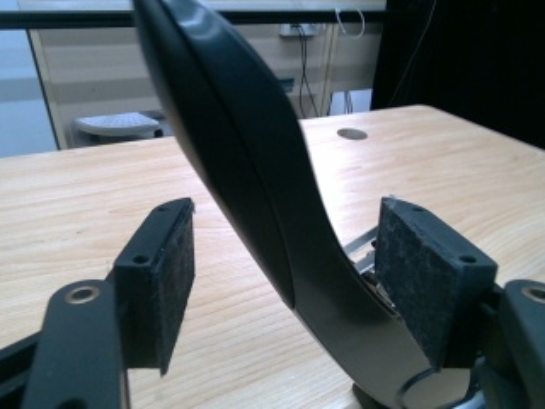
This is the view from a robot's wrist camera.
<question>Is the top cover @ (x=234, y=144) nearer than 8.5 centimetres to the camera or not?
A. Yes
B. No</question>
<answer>A</answer>
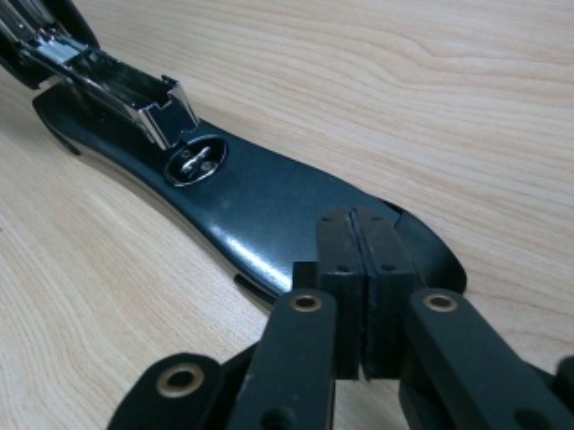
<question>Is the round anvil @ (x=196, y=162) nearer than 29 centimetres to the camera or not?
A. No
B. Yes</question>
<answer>B</answer>
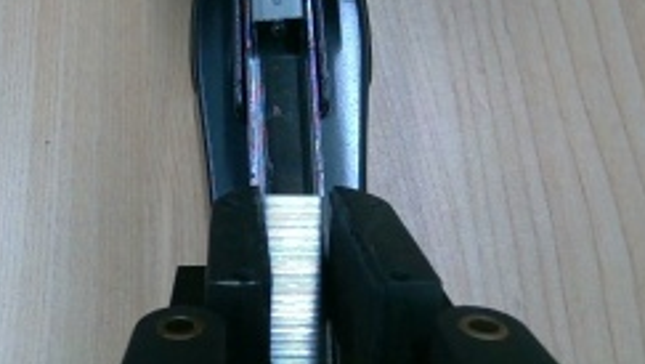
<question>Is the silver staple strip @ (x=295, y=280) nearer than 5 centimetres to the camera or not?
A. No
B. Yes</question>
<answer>A</answer>
